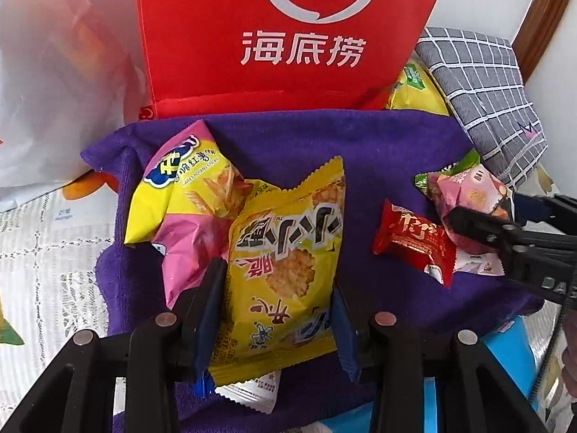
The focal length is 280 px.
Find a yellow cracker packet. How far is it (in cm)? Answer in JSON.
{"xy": [284, 235], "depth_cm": 10.0}
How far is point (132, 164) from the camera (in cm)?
17.6
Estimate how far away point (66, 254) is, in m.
0.16
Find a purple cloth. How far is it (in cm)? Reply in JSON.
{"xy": [385, 148], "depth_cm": 26.0}
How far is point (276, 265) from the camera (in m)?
0.10
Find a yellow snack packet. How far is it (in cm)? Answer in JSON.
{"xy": [416, 89], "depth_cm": 27.0}
